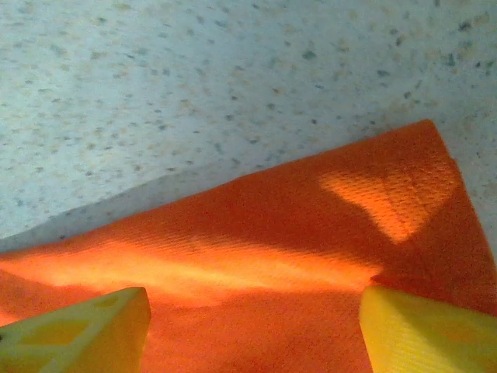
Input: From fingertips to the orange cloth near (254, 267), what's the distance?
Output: 0.6 in
